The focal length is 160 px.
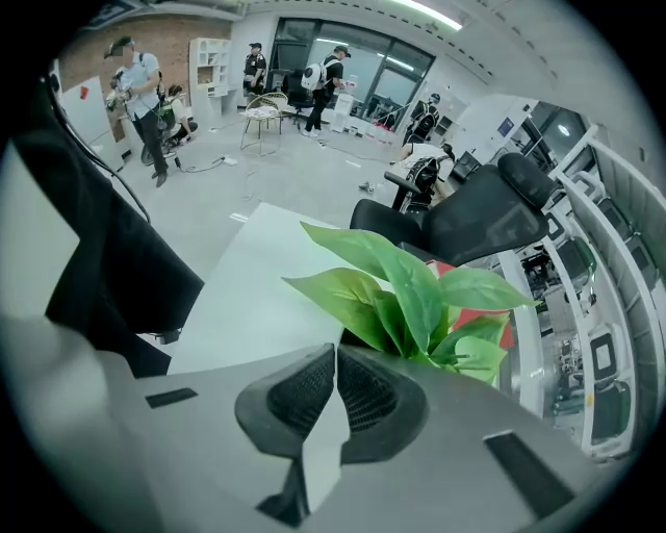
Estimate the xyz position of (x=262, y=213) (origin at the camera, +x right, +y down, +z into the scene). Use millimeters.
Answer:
(-135, -99, 261)

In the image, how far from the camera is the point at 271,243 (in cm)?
24.1

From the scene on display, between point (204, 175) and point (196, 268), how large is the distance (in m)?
1.264

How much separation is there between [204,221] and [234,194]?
0.418 metres

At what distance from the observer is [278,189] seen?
4.916ft

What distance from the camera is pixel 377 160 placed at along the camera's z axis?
8.304 ft

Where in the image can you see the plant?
(416, 292)

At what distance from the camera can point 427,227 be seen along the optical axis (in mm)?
872

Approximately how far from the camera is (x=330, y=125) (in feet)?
9.648

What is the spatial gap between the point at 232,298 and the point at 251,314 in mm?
35

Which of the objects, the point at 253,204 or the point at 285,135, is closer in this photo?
the point at 253,204

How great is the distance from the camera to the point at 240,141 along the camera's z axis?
186.0cm

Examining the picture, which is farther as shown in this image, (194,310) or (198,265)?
(198,265)

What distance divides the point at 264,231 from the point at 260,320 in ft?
0.475

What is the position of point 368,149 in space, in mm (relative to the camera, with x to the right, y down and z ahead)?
(656, -2454, 2753)

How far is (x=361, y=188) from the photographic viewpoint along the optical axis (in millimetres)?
1899

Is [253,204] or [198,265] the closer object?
[198,265]

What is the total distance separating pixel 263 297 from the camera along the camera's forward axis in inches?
7.87
